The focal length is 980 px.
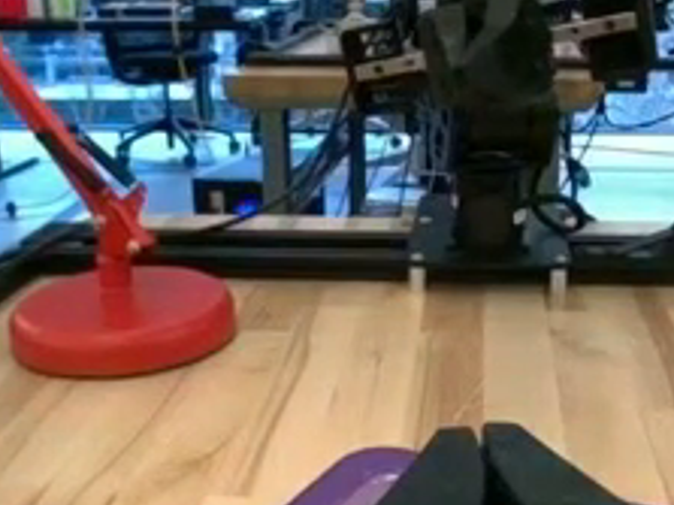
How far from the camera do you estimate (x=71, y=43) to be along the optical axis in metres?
4.282

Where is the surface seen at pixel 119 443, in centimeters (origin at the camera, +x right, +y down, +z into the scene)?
(-11.5, 10.1, 52.2)

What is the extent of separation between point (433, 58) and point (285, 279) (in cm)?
25.1

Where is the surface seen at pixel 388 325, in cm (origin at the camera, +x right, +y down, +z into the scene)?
(3.6, 5.1, 67.6)

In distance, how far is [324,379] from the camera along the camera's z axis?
590 millimetres

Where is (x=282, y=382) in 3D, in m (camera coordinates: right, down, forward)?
(-0.032, 0.078, 0.587)

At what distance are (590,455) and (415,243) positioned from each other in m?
0.312

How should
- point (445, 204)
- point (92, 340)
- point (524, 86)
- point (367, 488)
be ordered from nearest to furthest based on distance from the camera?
point (367, 488), point (524, 86), point (92, 340), point (445, 204)

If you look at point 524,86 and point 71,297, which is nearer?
point 524,86

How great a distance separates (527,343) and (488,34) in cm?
20.3

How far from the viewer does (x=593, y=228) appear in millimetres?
825

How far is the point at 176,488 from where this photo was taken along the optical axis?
475mm

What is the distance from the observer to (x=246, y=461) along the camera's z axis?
0.499 metres

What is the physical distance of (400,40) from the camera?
61.3 cm

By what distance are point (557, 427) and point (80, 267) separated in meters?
0.444

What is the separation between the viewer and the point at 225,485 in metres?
0.476

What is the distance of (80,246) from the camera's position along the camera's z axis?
2.689 feet

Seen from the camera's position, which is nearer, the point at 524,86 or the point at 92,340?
the point at 524,86

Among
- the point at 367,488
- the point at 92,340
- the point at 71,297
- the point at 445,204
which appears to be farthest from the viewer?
the point at 445,204

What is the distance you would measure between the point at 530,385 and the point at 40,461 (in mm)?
275

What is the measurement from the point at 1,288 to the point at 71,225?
12.2 cm

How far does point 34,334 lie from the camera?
2.026 feet
